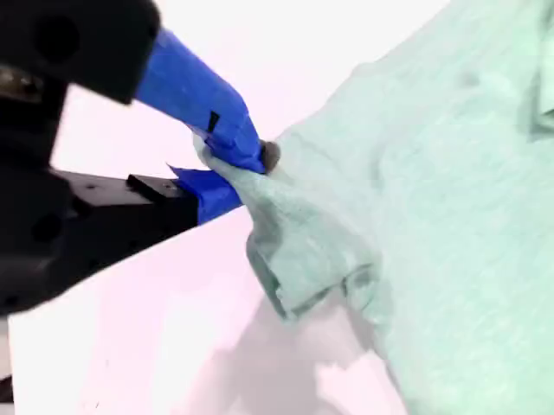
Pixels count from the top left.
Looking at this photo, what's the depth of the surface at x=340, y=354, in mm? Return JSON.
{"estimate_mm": 153}
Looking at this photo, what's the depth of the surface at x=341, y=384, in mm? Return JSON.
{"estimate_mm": 149}
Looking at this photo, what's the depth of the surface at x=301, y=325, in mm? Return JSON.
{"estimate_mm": 168}
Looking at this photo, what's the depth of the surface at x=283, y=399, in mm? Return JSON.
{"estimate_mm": 163}
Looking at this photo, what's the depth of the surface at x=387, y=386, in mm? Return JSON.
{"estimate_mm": 138}
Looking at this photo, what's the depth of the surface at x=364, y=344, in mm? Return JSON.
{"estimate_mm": 148}
